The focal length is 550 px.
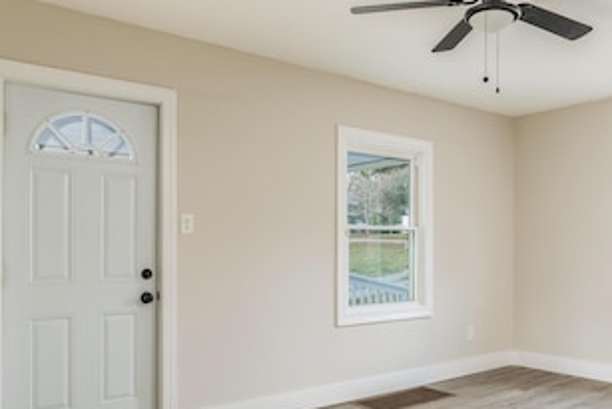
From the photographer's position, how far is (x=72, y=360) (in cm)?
360

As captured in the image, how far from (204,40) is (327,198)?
149cm

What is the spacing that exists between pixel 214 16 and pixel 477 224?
337 cm

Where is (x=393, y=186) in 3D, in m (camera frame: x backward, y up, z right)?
(-5.23, 0.15, 0.86)

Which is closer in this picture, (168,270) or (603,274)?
(168,270)

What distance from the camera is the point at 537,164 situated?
226 inches

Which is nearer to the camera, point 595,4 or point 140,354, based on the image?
point 595,4

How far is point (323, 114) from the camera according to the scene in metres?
4.66

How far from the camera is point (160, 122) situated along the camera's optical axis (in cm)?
398

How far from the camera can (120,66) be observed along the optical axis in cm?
382

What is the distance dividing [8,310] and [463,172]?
4075 mm

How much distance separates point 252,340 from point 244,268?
54cm

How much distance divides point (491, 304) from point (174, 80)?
151 inches

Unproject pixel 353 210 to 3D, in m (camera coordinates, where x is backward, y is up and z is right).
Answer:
(-4.89, -0.07, 0.45)

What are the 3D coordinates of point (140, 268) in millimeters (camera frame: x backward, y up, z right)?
(-3863, -448, -1079)

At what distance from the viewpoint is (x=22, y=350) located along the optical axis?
346 centimetres

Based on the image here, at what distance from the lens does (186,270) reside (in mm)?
3923

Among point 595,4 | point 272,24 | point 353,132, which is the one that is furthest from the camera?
point 353,132

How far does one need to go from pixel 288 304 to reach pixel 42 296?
166 centimetres

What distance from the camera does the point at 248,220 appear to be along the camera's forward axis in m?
4.21

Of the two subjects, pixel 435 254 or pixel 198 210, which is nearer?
pixel 198 210

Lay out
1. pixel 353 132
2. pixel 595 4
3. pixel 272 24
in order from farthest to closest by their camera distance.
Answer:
pixel 353 132 → pixel 272 24 → pixel 595 4

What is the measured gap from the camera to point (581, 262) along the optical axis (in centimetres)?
523
